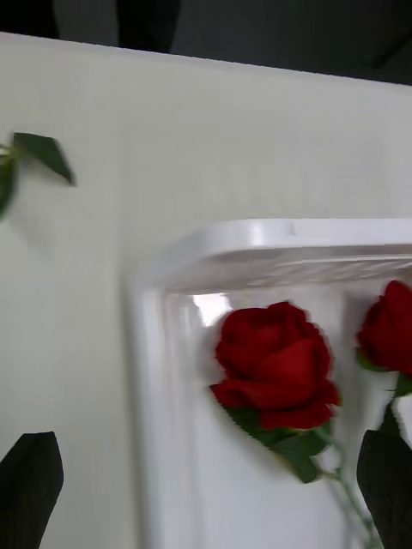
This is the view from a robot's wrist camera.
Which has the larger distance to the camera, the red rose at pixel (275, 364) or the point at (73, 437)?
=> The point at (73, 437).
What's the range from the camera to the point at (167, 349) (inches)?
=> ~9.6 inches.
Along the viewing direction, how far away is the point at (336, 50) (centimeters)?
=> ~129.4 centimeters.
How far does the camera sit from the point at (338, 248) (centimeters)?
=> ~17.2 centimeters.
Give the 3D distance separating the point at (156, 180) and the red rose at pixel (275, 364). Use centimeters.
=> ~16.5 centimeters.
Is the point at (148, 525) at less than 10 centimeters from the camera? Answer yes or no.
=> No.
